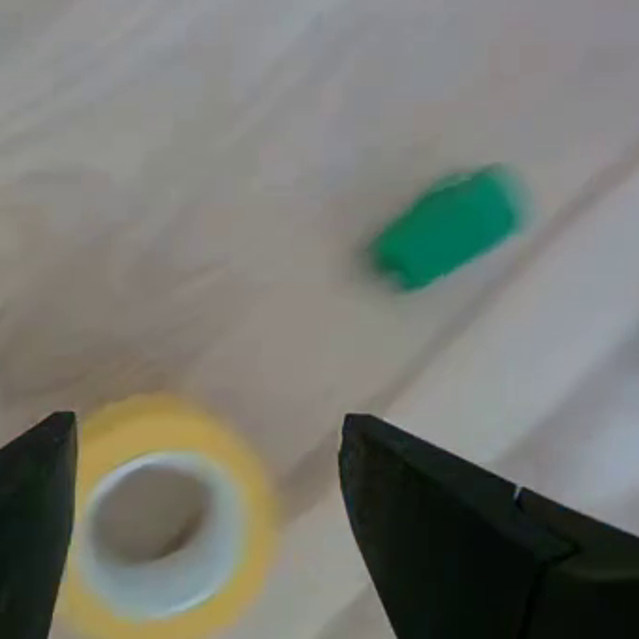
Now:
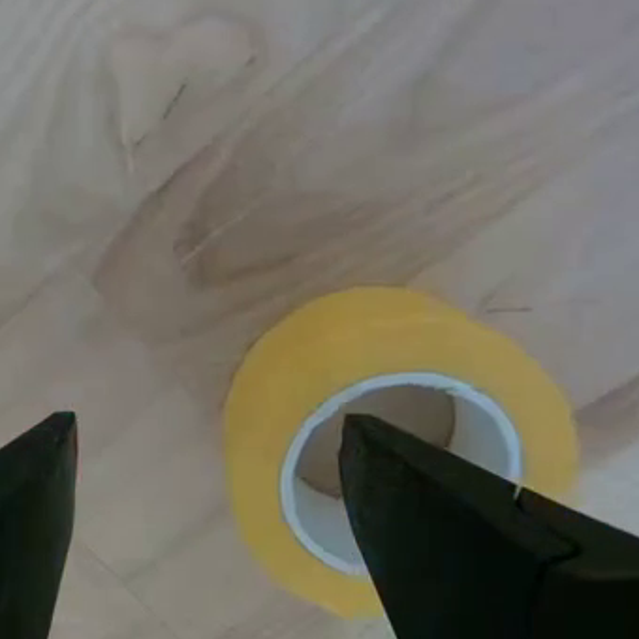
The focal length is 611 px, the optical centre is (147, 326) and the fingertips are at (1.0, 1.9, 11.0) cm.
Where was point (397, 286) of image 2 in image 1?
[151, 393]
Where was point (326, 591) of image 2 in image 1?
[128, 637]
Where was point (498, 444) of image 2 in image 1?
[223, 510]
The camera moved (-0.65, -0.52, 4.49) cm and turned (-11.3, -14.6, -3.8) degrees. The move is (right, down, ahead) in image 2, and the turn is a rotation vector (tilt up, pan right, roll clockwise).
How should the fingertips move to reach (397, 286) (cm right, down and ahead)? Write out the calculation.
Match in image 1: (151, 393)
Lens distortion: small
Corrected for the turn = (151, 393) rotated by (11.3, 14.6, 3.8) degrees = (310, 277)
Parallax in x = 310 - 397 = -87 px
Pixels from centre = 310 - 147 = 163 px
Depth = (focal length * move right - pixels from centre * move ahead) / parallax = (611 * (-0.65) - 163 * 4.49) / (-87) = (-397.15 - 731.87) / (-87) = -1129.02 / (-87) = 13.0 cm
Right of the camera = (x - centre x) * depth / focal length = (397 - 147) * 13.0 / 611 = 5.3 cm
Down from the camera = (y - centre y) * depth / focal length = (286 - 326) * 13.0 / 611 = -0.9 cm
From the fingertips = (right, down, depth) - fingertips = (5.3, -0.9, 13.0) - (1.0, 1.9, 11.0) = (4.3, -2.8, 2.0) cm
Would closing now pinch that exact spot? no
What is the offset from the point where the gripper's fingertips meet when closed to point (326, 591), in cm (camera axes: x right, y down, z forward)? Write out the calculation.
Match in image 1: (128, 637)
Lens distortion: small
Corrected for the turn = (128, 637) rotated by (11.3, 14.6, 3.8) degrees = (266, 505)
Parallax in y = 505 - 591 = -86 px
Pixels from centre = 505 - 326 = 179 px
Depth = (focal length * move down - pixels from centre * move ahead) / parallax = (611 * (-0.52) - 179 * 4.49) / (-86) = (-317.72 - 803.71) / (-86) = -1121.43 / (-86) = 13.0 cm
Right of the camera = (x - centre x) * depth / focal length = (326 - 147) * 13.0 / 611 = 3.8 cm
Down from the camera = (y - centre y) * depth / focal length = (591 - 326) * 13.0 / 611 = 5.6 cm
From the fingertips = (right, down, depth) - fingertips = (3.8, 5.6, 13.0) - (1.0, 1.9, 11.0) = (2.8, 3.7, 2.0) cm
Would closing now pinch that exact spot? no
